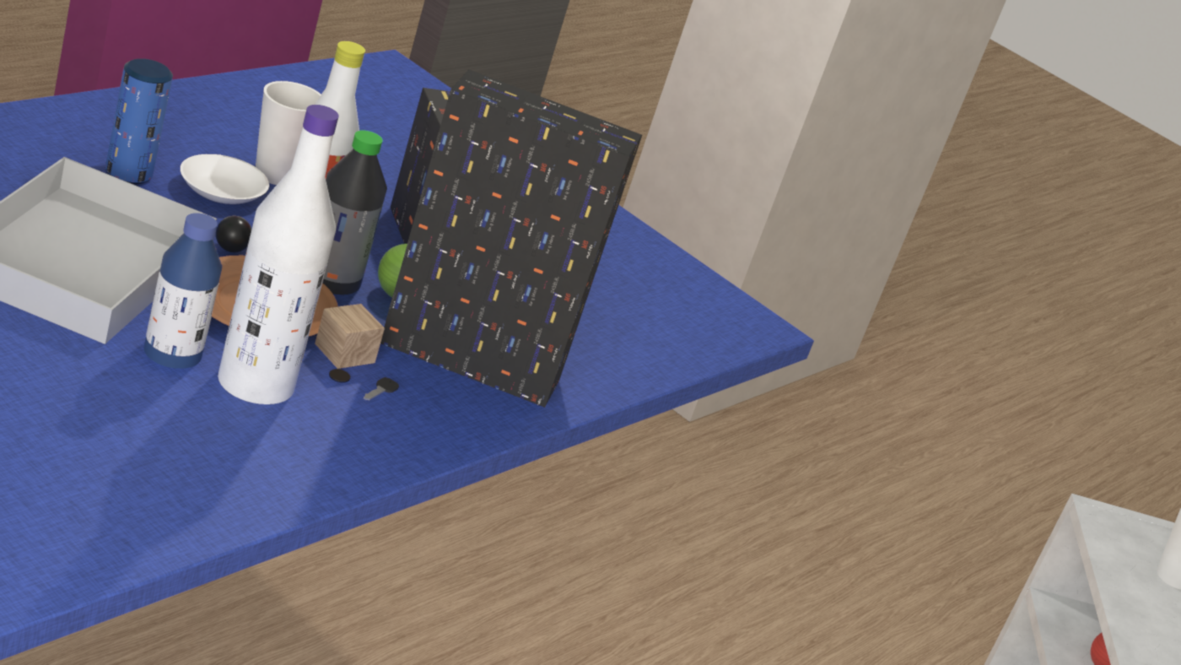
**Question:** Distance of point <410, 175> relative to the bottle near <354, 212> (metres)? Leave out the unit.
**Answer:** 0.20

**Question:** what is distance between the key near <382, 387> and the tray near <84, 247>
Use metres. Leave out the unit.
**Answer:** 0.35

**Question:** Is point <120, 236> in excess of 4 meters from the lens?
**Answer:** No

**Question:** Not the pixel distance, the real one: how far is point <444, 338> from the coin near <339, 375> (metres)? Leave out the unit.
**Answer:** 0.12

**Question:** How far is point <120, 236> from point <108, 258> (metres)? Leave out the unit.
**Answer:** 0.05

